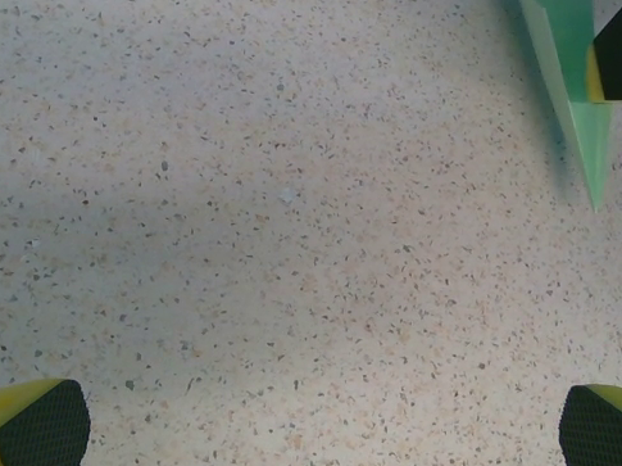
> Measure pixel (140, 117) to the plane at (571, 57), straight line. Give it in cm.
27.8 centimetres.
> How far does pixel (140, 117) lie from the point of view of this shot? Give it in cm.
25.7 centimetres.
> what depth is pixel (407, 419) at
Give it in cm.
24.5 centimetres.
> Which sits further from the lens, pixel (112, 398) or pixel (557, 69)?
Pixel (557, 69).
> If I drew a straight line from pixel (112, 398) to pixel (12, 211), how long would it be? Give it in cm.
9.4 centimetres.
